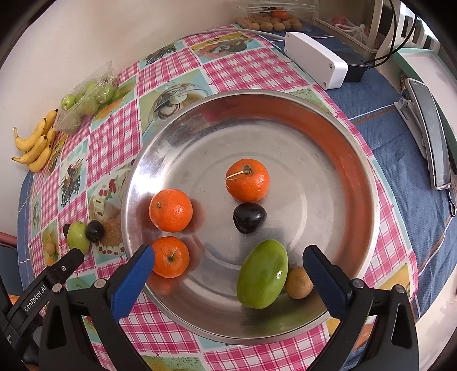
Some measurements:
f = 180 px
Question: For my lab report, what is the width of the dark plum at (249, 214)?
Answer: 27mm.

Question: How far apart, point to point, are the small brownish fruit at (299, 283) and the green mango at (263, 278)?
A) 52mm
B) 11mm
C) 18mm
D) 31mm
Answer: D)

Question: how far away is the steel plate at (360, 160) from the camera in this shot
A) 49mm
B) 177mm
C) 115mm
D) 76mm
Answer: C)

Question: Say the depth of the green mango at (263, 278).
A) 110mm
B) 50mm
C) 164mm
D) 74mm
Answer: A)

